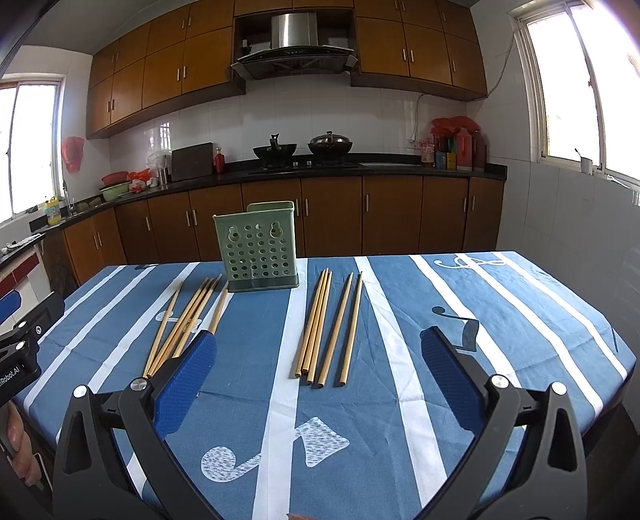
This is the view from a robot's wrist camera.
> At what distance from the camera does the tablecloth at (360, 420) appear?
19.8 centimetres.
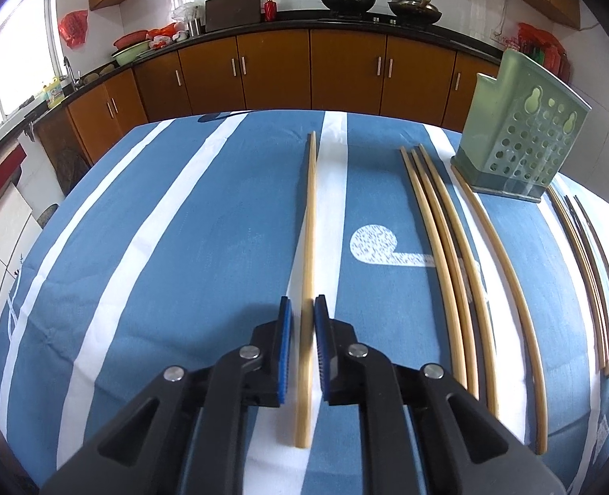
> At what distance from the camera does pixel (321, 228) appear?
16.6 centimetres.
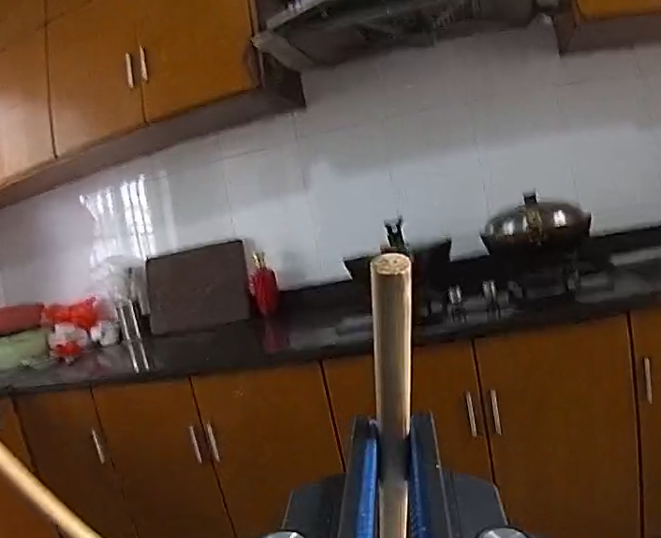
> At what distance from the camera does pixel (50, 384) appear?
166.8 centimetres.
